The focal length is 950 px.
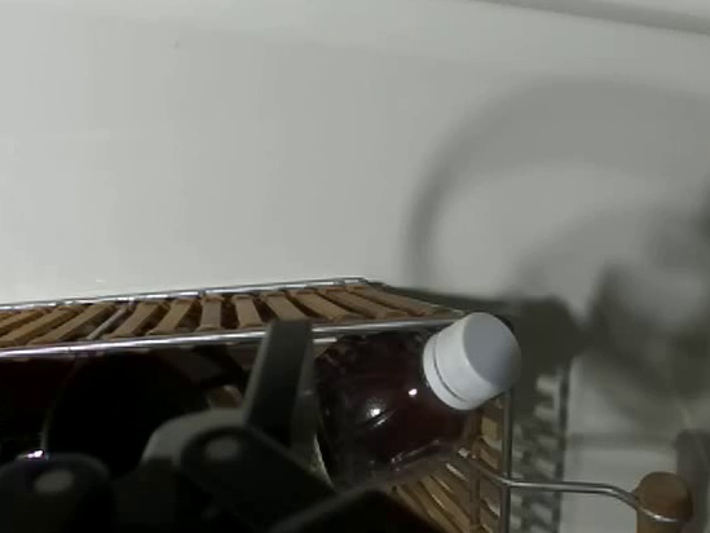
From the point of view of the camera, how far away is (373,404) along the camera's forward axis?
37.0 cm

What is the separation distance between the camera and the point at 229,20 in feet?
1.295

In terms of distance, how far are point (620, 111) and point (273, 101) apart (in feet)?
0.507

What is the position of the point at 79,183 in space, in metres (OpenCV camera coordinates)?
(-0.122, -0.037, 0.426)

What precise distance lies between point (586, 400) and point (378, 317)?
183mm

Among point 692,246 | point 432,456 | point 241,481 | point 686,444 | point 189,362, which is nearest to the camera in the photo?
point 241,481

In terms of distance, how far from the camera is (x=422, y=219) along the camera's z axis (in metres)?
0.441

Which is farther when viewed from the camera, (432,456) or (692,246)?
(692,246)

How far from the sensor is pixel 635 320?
47.3 cm

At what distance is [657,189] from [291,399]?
0.346 m

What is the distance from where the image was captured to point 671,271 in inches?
18.08

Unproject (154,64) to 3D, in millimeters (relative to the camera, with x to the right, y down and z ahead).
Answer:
(-84, -86, 402)

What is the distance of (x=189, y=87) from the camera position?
1.336 ft

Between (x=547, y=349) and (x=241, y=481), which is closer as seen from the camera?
(x=241, y=481)

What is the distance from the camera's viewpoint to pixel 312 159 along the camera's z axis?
1.394 feet

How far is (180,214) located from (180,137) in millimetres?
37

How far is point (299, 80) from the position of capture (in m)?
0.408

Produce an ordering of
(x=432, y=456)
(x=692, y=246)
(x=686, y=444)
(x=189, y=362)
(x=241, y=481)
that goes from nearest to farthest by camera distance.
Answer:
1. (x=241, y=481)
2. (x=432, y=456)
3. (x=189, y=362)
4. (x=692, y=246)
5. (x=686, y=444)

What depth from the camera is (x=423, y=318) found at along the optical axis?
1.149 feet

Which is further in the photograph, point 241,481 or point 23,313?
point 23,313

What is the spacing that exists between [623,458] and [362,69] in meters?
0.264

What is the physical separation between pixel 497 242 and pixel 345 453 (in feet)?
0.436

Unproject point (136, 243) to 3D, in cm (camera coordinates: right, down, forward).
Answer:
(-10.0, -1.1, 44.2)
